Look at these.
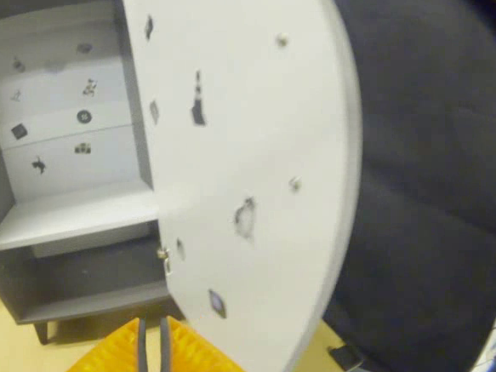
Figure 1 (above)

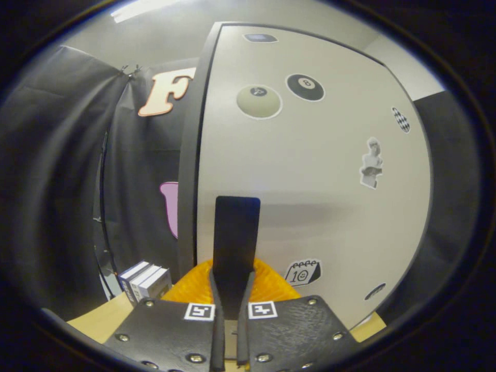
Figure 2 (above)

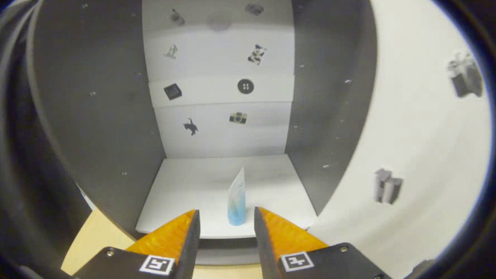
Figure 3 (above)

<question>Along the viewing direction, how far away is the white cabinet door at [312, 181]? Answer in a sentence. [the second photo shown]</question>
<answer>The distance from the camera to the white cabinet door at [312, 181] is 14.2 cm.</answer>
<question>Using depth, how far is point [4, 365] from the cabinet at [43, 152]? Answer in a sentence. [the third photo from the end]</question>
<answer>Measured in 3D, the distance from point [4, 365] to the cabinet at [43, 152] is 62.7 cm.</answer>
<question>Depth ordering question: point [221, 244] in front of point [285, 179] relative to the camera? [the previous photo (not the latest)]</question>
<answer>Yes</answer>
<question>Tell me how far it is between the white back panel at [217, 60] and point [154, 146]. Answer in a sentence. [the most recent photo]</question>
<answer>The actual distance between the white back panel at [217, 60] and point [154, 146] is close to 28.5 cm.</answer>
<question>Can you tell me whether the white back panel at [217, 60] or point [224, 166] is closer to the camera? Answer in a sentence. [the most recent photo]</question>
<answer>Comparing the white back panel at [217, 60] and point [224, 166], the smaller distance from the camera belongs to the white back panel at [217, 60].</answer>
